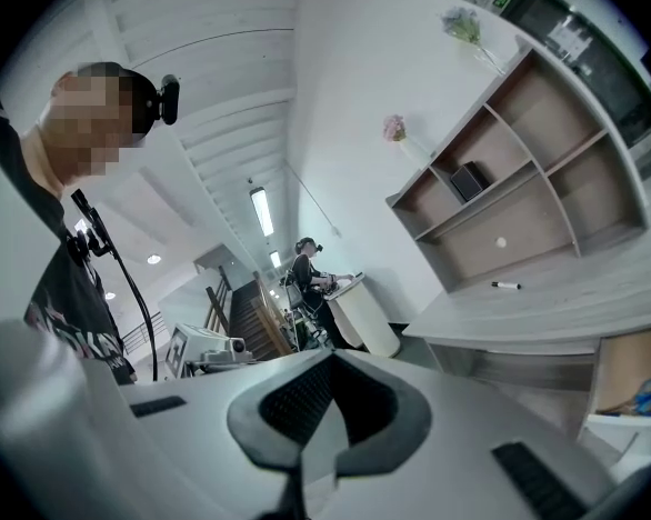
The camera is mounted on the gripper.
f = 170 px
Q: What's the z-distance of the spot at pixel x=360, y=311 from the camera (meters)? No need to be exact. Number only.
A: 1.30
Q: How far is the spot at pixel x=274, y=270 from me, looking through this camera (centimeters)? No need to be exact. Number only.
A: 367
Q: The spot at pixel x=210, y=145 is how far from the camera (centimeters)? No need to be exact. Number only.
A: 127
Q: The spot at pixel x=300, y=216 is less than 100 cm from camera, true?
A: No
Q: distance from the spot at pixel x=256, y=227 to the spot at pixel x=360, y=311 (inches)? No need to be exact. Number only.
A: 95
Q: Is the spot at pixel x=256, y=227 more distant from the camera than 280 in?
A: No
